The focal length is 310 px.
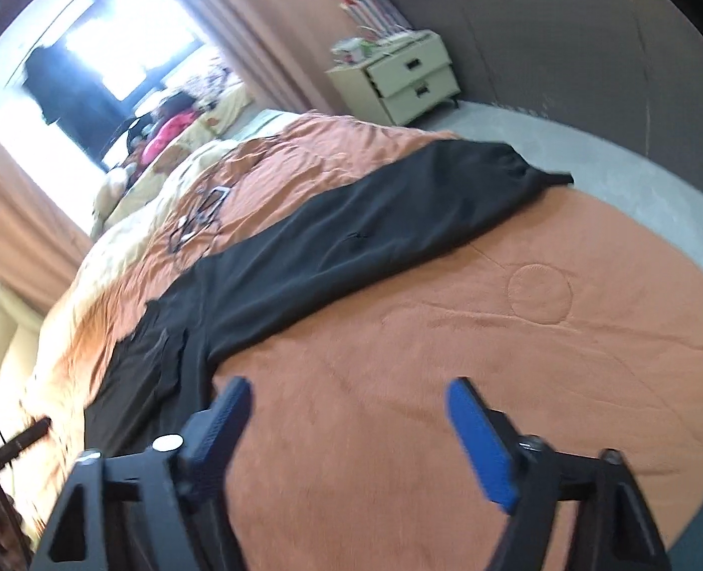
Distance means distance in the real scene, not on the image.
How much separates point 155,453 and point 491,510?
171 mm

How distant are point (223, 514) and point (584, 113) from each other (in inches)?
52.88

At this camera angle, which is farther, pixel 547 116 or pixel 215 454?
pixel 547 116

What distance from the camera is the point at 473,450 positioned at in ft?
0.27

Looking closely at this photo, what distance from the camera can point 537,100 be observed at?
911mm

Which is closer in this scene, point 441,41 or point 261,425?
point 261,425

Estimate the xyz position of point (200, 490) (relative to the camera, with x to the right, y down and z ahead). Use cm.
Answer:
(-3.8, 5.2, 6.1)

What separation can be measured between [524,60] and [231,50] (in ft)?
4.10

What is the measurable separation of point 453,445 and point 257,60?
5.317 feet

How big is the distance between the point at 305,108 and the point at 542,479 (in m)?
1.65

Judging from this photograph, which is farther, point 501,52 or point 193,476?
point 501,52

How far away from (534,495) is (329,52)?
1693mm

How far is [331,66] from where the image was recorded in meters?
1.29

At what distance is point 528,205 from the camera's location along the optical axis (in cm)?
26.2

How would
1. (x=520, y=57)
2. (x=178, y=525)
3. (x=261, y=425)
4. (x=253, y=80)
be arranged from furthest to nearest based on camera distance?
(x=253, y=80), (x=520, y=57), (x=261, y=425), (x=178, y=525)

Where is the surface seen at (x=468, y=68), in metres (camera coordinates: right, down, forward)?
(0.509, -0.956, 1.082)

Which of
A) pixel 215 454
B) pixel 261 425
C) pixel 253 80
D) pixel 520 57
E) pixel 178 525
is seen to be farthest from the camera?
pixel 253 80

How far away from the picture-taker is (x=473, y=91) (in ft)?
3.88

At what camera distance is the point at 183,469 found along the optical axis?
0.06 metres

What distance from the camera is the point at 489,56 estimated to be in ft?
3.05

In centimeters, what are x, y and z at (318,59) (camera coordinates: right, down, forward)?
(-15.5, -110.9, 126.1)

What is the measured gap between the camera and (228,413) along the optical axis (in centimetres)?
9.0

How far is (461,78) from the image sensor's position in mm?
1173
